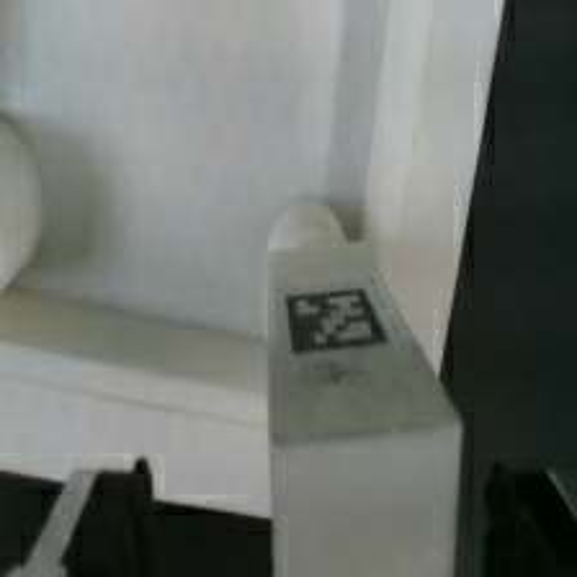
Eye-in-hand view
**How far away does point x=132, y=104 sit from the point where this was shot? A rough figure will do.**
around 15 cm

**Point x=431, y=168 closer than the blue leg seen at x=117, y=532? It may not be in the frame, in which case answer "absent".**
absent

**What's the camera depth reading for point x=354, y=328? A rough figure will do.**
around 9 cm

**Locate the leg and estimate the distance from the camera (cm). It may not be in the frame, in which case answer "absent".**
x=349, y=387, 8 cm

